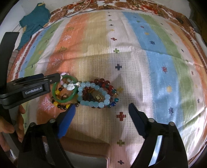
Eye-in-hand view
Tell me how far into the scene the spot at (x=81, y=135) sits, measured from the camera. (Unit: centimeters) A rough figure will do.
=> about 15 cm
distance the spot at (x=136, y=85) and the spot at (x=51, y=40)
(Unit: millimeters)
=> about 409 mm
